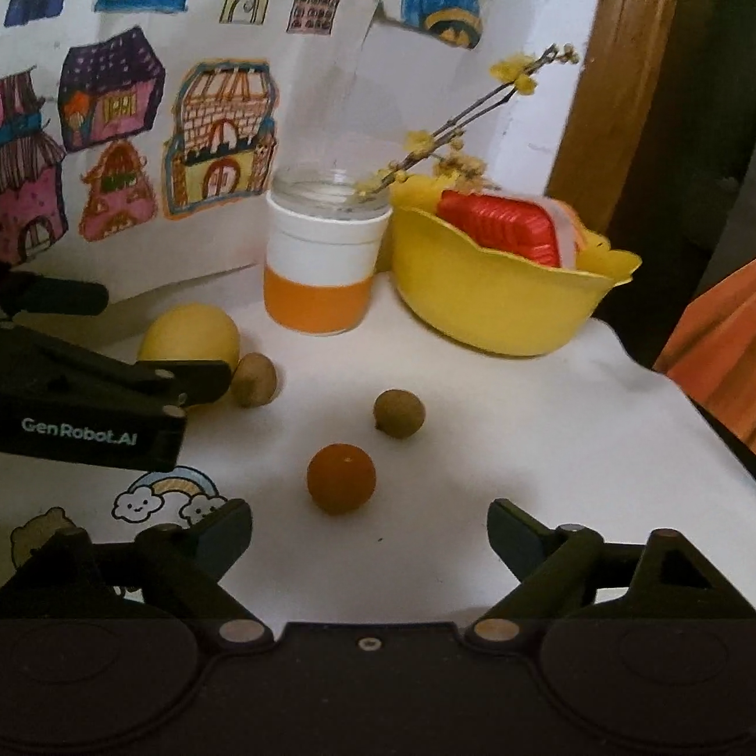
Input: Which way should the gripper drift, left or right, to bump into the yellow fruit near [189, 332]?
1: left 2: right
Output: 1
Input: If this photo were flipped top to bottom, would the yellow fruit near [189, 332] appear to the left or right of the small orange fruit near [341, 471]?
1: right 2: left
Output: 2
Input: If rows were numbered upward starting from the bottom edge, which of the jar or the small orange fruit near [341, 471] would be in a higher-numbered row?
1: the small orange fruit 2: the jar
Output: 2
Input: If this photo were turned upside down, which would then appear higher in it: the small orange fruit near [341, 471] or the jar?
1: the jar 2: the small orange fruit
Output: 2
